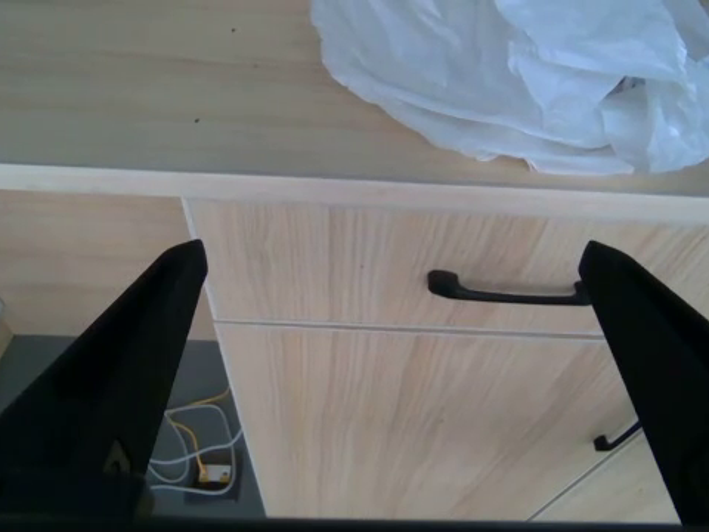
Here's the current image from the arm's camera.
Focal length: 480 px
Prompt: How far into the scene is the black handle at pixel (510, 297), counting from the camera, in cm? Reply in plain English.
Response: From the lens, the black handle at pixel (510, 297) is about 35.4 centimeters away.

Prompt: Give an estimate of the distance between the black handle at pixel (510, 297) and point (566, 303). (Unit: cm) Reply in plain English.
Response: The actual distance between the black handle at pixel (510, 297) and point (566, 303) is close to 4.4 centimeters.

Prompt: Need to know the nearer one: point (2, 327) or point (300, 71). Reply in plain English.
Response: Point (2, 327) and point (300, 71) differ in depth, and the closer of them is point (300, 71).

